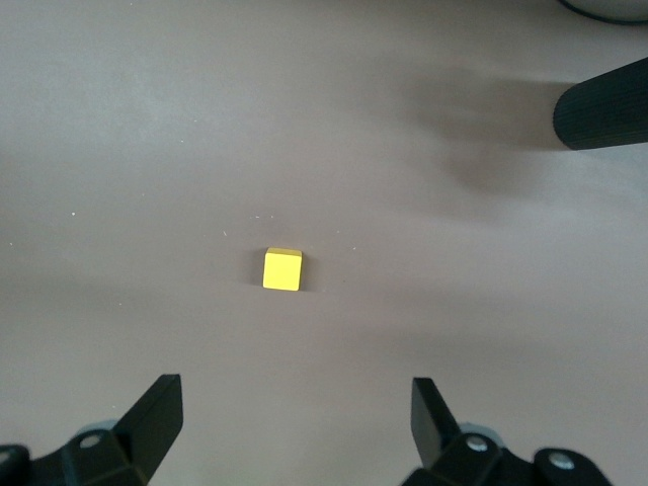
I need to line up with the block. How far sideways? Left 4.4 cm.
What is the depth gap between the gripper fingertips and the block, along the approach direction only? About 36.1 cm.
